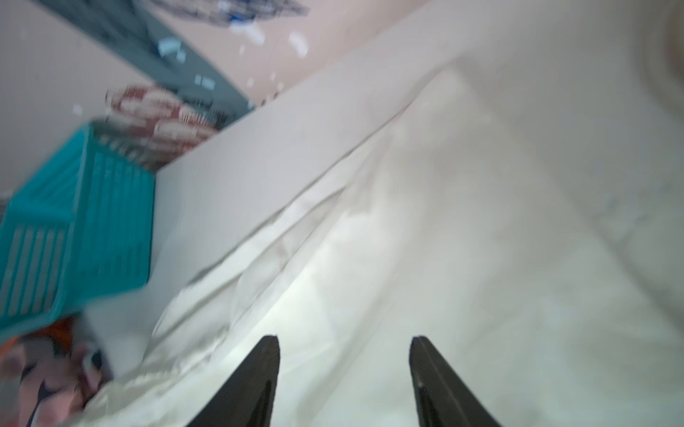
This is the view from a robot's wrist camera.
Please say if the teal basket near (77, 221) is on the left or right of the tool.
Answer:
Left
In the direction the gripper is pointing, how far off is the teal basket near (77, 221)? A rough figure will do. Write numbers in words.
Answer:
Two hundred one millimetres
